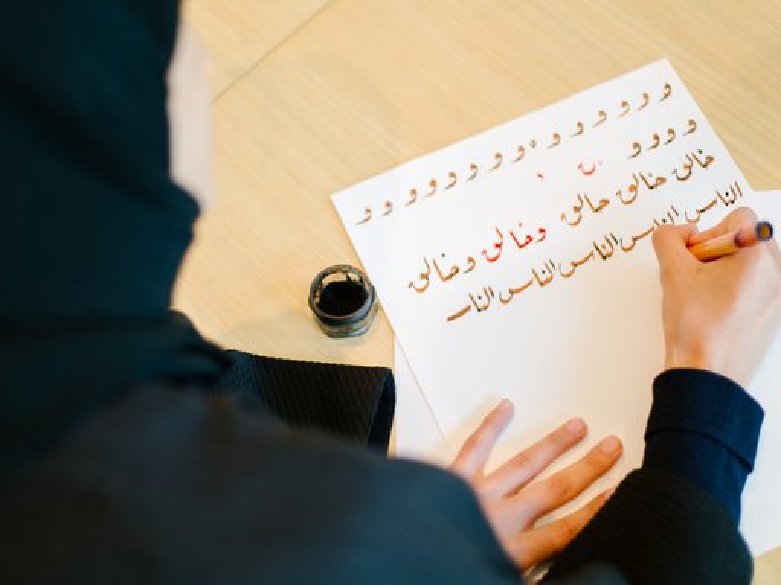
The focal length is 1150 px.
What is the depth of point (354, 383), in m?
0.66
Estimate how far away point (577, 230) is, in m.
0.70
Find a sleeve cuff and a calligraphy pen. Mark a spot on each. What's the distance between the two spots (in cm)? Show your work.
Sleeve cuff: pixel (707, 410), depth ≈ 62.7 cm
Calligraphy pen: pixel (732, 241), depth ≈ 65.4 cm
Offset in the image plane ≈ 9.6 cm
Depth offset = 65.4 - 62.7 = 2.7 cm
Distance = √(offset in the image plane² + depth offset²) = √(9.6² + 2.7²) = 10.0 cm
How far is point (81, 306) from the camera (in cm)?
48.0
